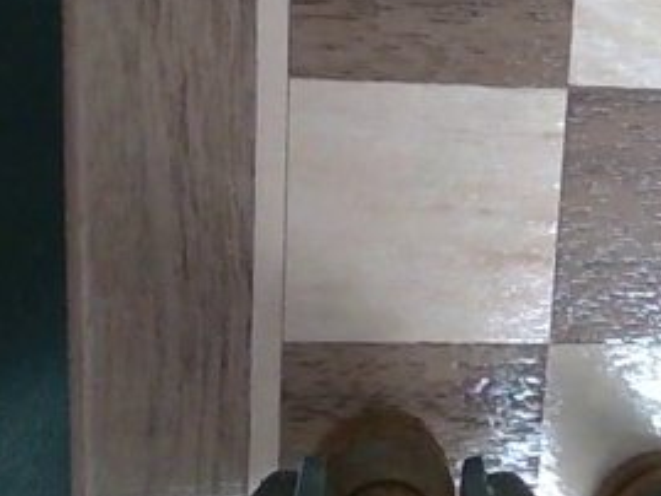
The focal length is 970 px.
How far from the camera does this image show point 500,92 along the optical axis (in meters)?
0.10

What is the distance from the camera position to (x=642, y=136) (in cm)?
10.6

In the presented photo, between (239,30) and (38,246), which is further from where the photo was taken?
(38,246)

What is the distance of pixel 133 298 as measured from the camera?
10.7cm

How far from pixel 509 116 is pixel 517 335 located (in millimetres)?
25

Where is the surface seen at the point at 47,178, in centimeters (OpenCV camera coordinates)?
(-3.7, -0.9, 12.8)

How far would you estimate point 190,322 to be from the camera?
0.11 meters

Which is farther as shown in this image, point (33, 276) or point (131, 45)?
point (33, 276)

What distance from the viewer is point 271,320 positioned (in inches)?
4.27

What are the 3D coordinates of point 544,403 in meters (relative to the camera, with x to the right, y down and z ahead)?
(0.025, 0.018, 0.113)

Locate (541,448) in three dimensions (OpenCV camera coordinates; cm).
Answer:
(2.5, 2.4, 11.4)

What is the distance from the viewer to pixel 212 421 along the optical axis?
11.1 cm

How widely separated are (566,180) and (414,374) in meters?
0.03

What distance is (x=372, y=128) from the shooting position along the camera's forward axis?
4.10 inches

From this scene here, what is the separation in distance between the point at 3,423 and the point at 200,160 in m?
0.06

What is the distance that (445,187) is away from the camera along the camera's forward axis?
10.6 centimetres

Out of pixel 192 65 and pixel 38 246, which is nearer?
pixel 192 65

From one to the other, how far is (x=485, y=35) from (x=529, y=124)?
0.01 meters

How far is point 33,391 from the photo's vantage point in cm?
13.5

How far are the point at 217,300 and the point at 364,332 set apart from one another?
0.055 ft

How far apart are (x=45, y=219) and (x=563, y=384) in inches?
2.74
